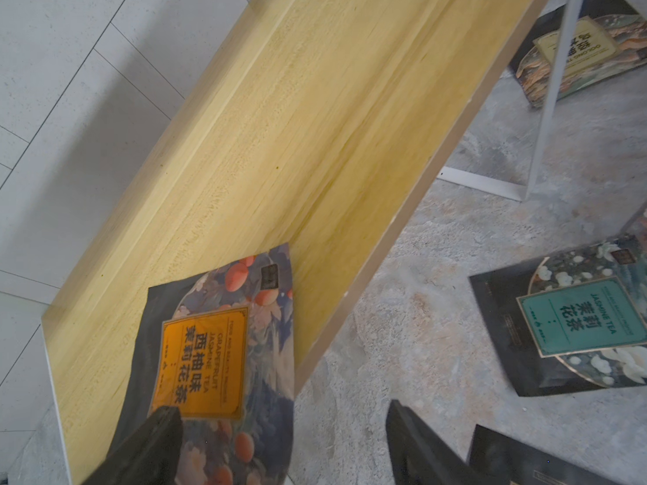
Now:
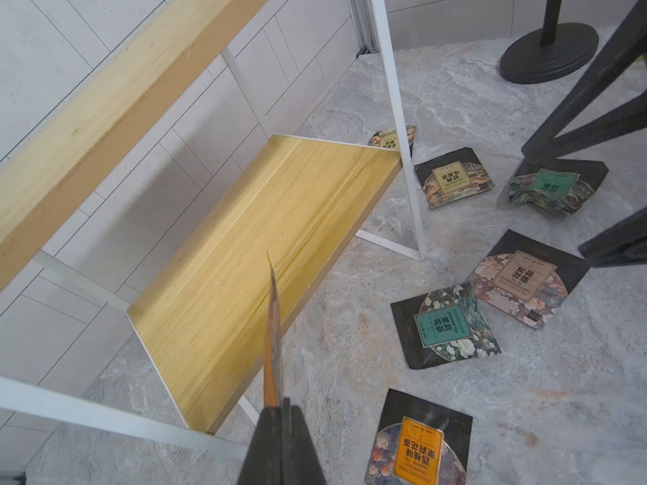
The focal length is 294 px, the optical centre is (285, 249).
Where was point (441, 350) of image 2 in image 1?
[579, 364]
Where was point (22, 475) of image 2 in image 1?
[6, 478]
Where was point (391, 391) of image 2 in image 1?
[481, 430]
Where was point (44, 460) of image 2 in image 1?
[24, 467]
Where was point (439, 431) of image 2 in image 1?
out of view
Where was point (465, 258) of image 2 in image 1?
[615, 190]
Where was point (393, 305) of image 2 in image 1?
[475, 280]
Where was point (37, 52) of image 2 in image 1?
out of view
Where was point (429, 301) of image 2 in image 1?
[547, 273]
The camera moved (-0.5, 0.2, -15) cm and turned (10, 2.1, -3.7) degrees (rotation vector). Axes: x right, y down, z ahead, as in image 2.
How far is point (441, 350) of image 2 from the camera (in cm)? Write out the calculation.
In image 1: (579, 364)
Lens distortion: small, but non-square pixels can throw off triangulation
Depth: about 31.5 cm
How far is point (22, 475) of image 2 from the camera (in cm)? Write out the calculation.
In image 1: (6, 478)
Lens distortion: small, but non-square pixels can throw off triangulation
Depth: about 53.8 cm
